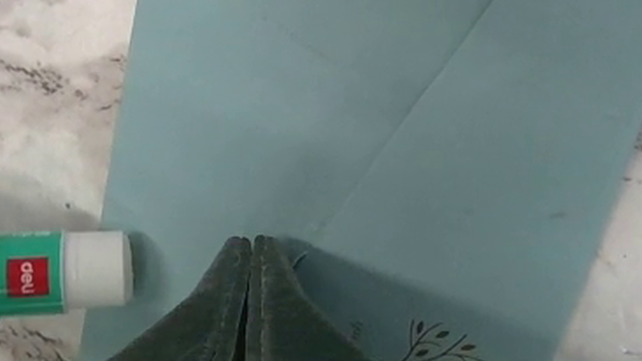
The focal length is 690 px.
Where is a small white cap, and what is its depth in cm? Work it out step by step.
Location: (95, 256)
Edges: (97, 232), (97, 305)
Apparent size = 305 - 232 = 73 px
Actual size ≈ 1.7 cm
Distance = focal length · actual size / apparent size = 690 · 1.7 / 73 = 16.1 cm
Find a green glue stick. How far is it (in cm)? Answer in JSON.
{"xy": [53, 270], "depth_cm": 15.4}
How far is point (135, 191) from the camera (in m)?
0.169
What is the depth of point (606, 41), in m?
0.116
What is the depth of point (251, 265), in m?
0.126
